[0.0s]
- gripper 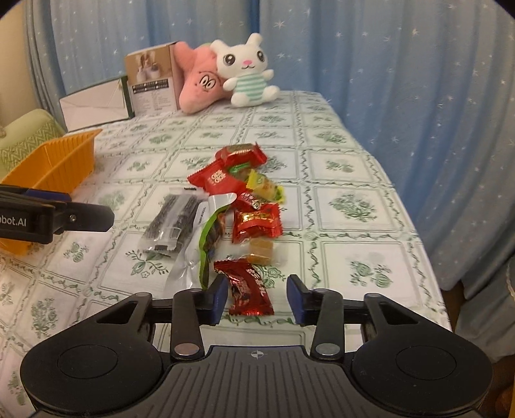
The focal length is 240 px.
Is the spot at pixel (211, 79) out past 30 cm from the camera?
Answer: yes
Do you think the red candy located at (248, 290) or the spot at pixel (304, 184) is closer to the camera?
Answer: the red candy located at (248, 290)
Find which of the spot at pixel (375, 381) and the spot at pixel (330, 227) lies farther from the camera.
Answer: the spot at pixel (330, 227)
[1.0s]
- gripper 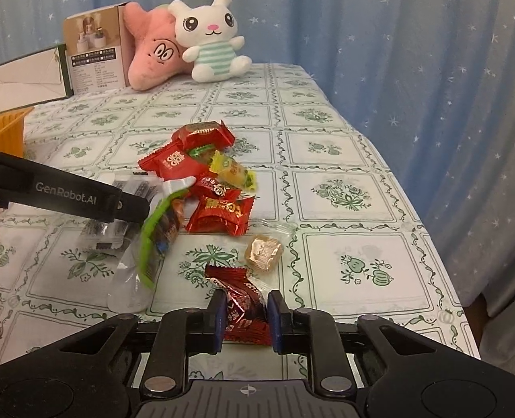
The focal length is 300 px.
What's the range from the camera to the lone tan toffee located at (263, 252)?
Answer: about 20.1 cm
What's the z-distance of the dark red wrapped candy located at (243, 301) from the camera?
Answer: about 13.5 cm
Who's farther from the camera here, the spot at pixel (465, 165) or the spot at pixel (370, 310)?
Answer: the spot at pixel (465, 165)
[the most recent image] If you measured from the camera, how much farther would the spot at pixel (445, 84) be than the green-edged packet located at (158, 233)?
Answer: about 45.7 cm
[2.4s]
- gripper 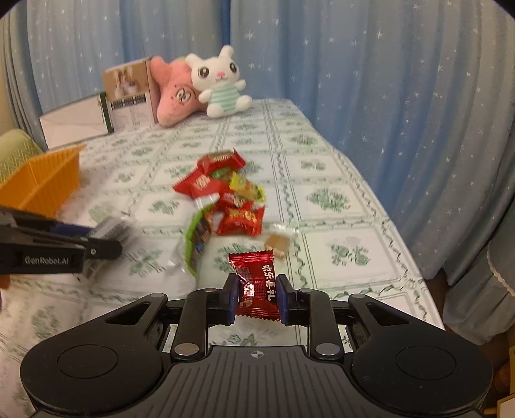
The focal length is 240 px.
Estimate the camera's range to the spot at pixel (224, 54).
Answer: about 49.5 cm
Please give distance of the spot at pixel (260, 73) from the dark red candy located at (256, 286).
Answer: about 72.1 cm
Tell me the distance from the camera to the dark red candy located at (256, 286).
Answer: about 13.4 cm
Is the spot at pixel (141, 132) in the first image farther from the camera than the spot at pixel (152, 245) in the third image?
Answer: yes
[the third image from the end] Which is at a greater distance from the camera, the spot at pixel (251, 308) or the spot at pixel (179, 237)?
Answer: the spot at pixel (179, 237)
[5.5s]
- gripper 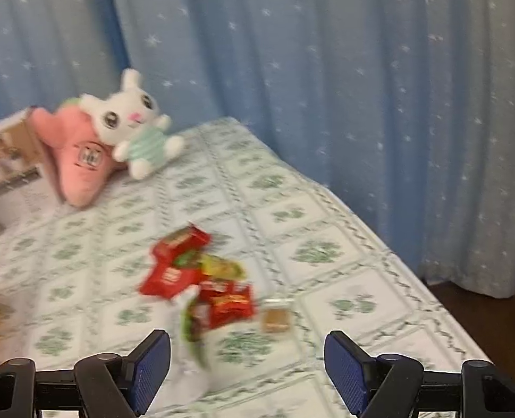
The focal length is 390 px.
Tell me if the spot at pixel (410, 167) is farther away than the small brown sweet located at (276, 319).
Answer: yes
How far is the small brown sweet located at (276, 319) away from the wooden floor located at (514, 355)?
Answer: about 109.8 cm
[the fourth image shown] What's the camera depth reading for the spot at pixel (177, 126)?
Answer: about 88.5 cm
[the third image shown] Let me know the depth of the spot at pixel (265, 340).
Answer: about 16.3 cm
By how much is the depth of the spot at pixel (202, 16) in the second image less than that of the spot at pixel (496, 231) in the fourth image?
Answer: 61.3 cm
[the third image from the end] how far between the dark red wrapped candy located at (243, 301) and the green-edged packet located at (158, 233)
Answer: about 8.7 cm
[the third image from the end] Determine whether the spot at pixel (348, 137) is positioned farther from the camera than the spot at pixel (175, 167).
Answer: yes
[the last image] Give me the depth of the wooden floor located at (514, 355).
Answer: about 100.6 cm
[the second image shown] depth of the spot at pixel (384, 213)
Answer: about 24.9 cm
